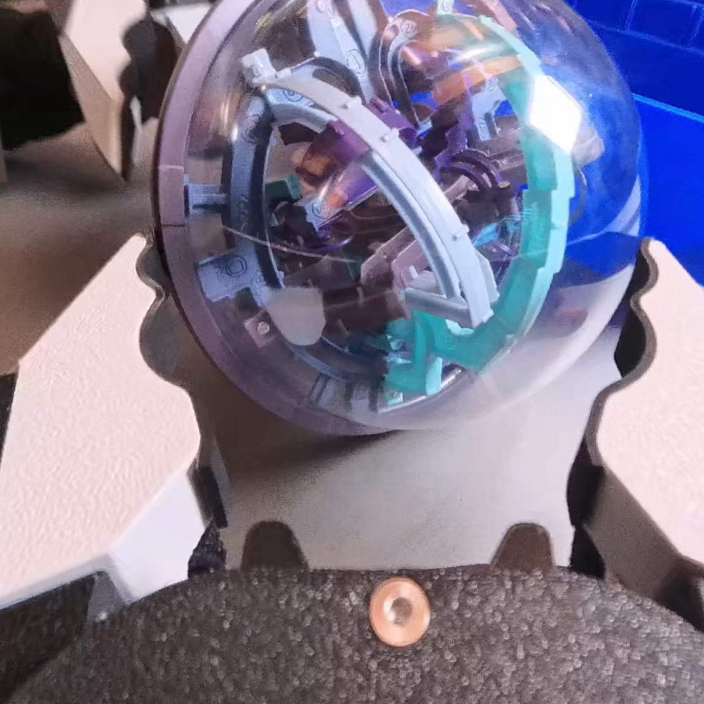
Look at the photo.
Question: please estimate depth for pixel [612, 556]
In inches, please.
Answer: 2.9 inches.

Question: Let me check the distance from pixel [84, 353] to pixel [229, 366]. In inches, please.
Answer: 1.8 inches.

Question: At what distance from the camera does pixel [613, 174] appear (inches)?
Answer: 4.4 inches.

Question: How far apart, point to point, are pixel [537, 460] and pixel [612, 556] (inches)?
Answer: 5.1 inches.

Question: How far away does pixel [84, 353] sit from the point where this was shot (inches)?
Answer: 3.6 inches.

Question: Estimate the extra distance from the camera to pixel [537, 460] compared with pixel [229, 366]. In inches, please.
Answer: 2.4 inches.

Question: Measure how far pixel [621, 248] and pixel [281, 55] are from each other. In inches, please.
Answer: 3.9 inches.

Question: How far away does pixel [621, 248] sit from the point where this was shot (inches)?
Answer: 4.7 inches.

